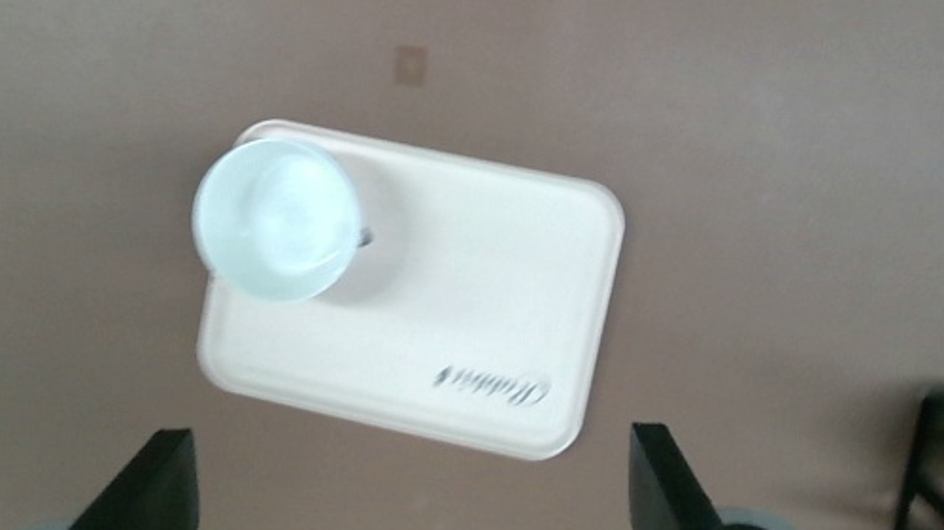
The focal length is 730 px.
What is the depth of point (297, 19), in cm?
56.9
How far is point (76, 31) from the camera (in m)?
0.58
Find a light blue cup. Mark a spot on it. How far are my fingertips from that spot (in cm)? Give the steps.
Where the fingertips would meet: at (416, 439), depth ≈ 16.4 cm
Light blue cup: at (278, 231), depth ≈ 56.1 cm
Forward = object depth - fingertip depth = 56.1 - 16.4 = 39.7 cm
Right of the fingertips ≈ -13.1 cm
Down from the fingertips ≈ -1.0 cm
Total distance = sqrt(forward^2 + right^2 + down^2) = sqrt(39.7^2 + (-13.1)^2 + (-1.0)^2) = 41.8 cm
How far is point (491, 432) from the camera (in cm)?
57.4
